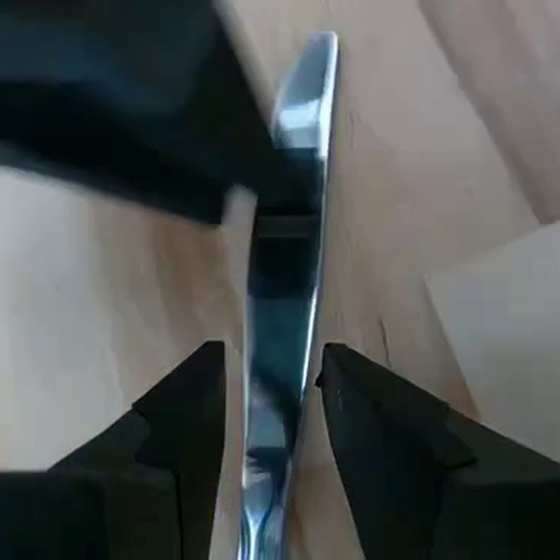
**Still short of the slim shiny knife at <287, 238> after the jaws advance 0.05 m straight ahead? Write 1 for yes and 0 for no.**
0

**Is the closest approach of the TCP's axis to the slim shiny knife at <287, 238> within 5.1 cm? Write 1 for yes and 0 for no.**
1

